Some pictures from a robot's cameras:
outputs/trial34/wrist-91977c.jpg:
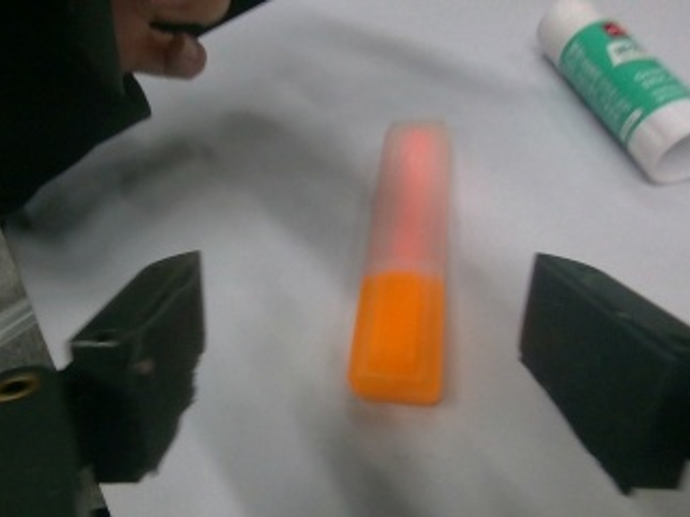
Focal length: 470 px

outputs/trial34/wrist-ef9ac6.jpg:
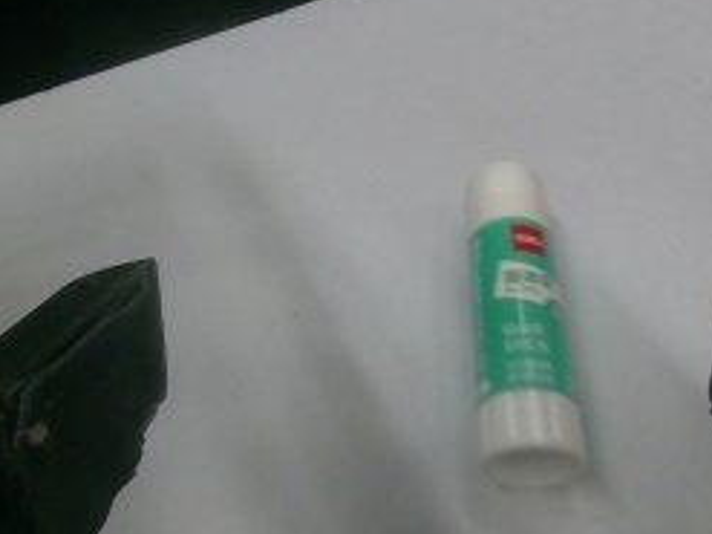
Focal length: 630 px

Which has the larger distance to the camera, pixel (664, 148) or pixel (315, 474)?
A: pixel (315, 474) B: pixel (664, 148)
B
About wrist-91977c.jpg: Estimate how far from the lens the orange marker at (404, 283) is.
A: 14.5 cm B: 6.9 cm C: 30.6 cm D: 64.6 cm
A
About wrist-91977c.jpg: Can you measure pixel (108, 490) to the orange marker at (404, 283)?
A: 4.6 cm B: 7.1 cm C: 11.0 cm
C
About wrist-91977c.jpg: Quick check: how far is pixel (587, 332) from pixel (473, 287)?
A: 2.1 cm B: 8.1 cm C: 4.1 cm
B
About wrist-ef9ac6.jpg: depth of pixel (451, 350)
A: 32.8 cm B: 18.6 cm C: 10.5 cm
B
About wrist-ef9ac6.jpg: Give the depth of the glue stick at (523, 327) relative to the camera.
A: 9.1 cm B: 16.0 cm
B
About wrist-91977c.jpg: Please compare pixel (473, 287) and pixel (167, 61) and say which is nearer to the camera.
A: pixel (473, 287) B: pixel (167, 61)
A
